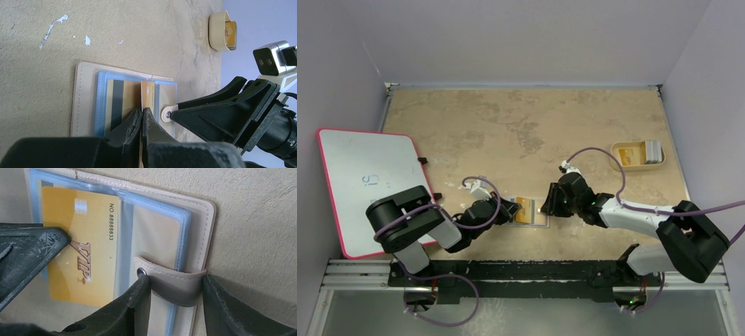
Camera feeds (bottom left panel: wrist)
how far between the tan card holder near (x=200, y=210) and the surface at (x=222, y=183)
1.8 cm
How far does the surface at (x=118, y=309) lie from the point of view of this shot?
9.4 cm
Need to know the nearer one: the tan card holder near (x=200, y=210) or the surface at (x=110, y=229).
the tan card holder near (x=200, y=210)
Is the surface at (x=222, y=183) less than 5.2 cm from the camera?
no
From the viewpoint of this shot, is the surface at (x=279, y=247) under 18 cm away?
yes
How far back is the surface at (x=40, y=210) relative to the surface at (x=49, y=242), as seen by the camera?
3.8 cm
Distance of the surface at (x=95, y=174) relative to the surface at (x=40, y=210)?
6.8 cm
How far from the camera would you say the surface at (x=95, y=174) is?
17.1 cm
